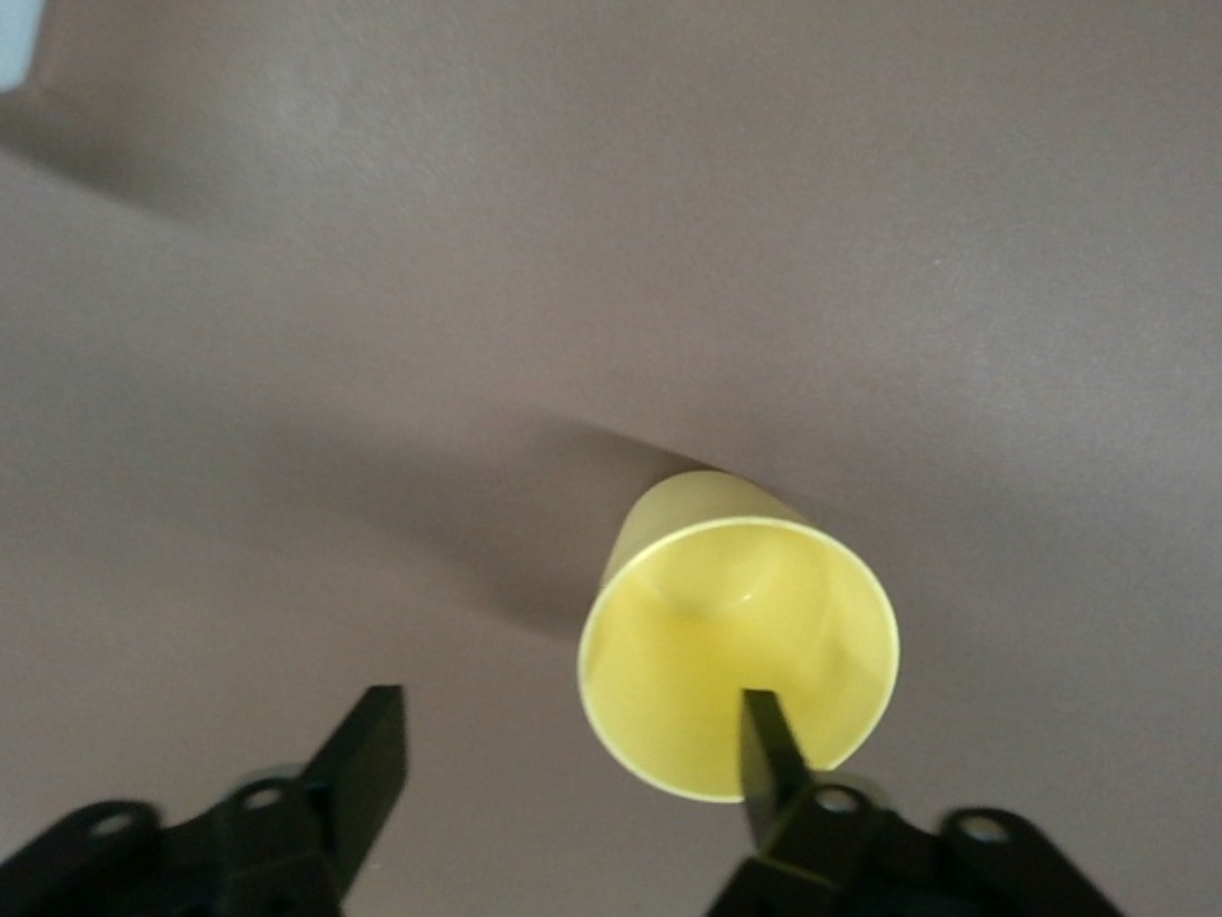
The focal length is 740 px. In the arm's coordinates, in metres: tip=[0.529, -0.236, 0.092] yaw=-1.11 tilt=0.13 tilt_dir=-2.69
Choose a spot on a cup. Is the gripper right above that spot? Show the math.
Cup: pixel (736, 631)
Spot straight below the gripper: (587, 583)
Error right in the image ≈ 0.051 m
Error up in the image ≈ -0.013 m
Image right, in the arm's axes = (cos(yaw), sin(yaw)) = (cos(-1.11), sin(-1.11)) = (0.445, -0.896)
Image up, in the arm's axes = (-sin(yaw), cos(yaw)) = (0.896, 0.445)
Move = error right × image right + error up × image up = 0.051 × (0.445, -0.896) + (-0.013) × (0.896, 0.445) = (0.011, -0.051) m
Goal = tip + move = (0.529, -0.236) + (0.011, -0.051) = (0.540, -0.287) m
Length of the move = √(0.011² + (-0.051)²) = 0.052 m
Lined up (within 0.02 m)? 0.052 ≥ 0.02, so no
